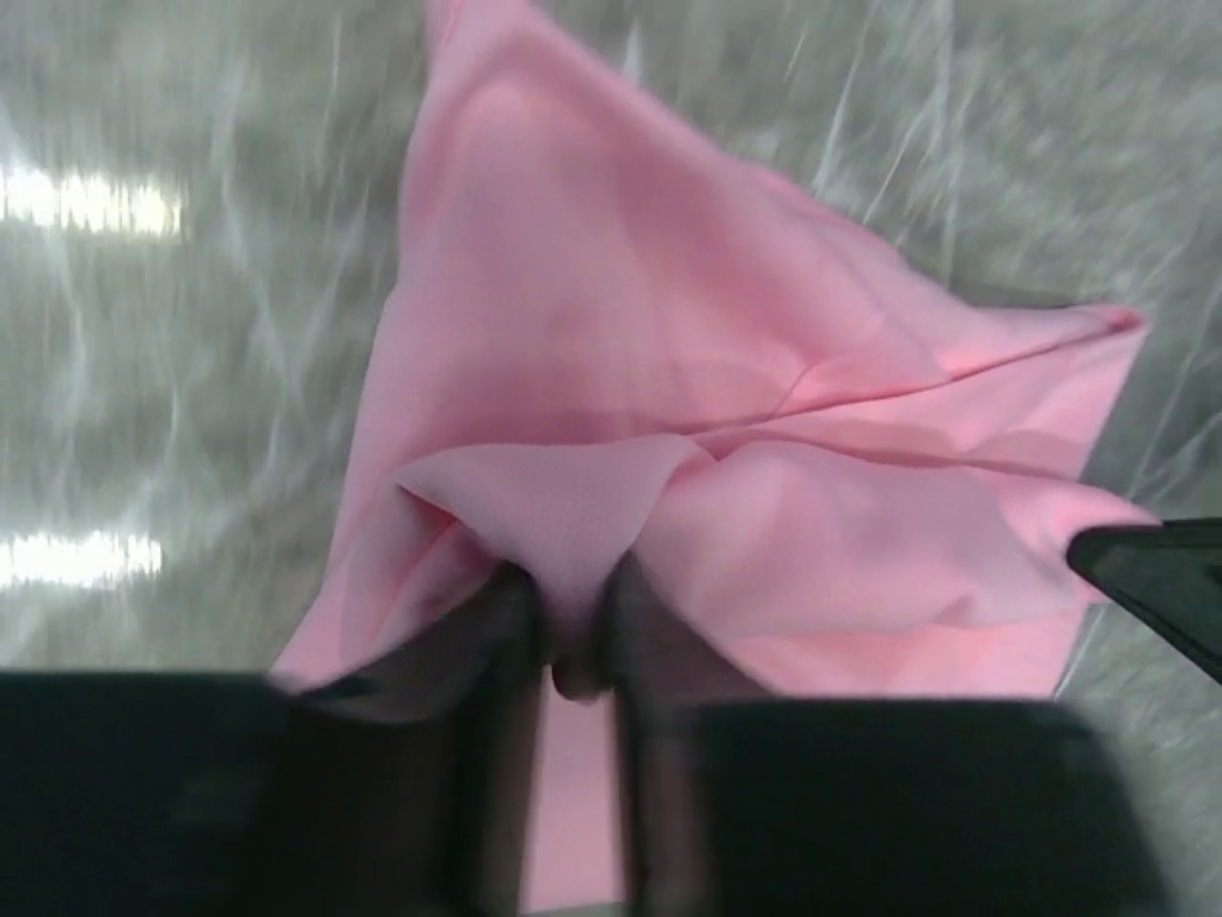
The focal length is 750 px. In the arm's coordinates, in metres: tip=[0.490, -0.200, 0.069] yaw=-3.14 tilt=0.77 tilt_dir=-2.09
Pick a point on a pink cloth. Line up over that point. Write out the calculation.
Pink cloth: at (642, 352)
Where the gripper would land: (502, 490)
Error right in the image ≈ 0.030 m
Error up in the image ≈ 0.036 m
Image right, in the arm's axes = (cos(yaw), sin(yaw)) = (cos(-3.14), sin(-3.14)) = (-1.000, -0.002)
Image up, in the arm's axes = (-sin(yaw), cos(yaw)) = (0.002, -1.000)
Move = error right × image right + error up × image up = 0.030 × (-1.000, -0.002) + 0.036 × (0.002, -1.000) = (-0.030, -0.036) m
Target = tip + move = (0.490, -0.200) + (-0.030, -0.036) = (0.460, -0.236) m
Distance to move = √((-0.030)² + (-0.036)²) = 0.047 m
Lined up before the move (within 0.02 m)? 0.047 ≥ 0.02, so no
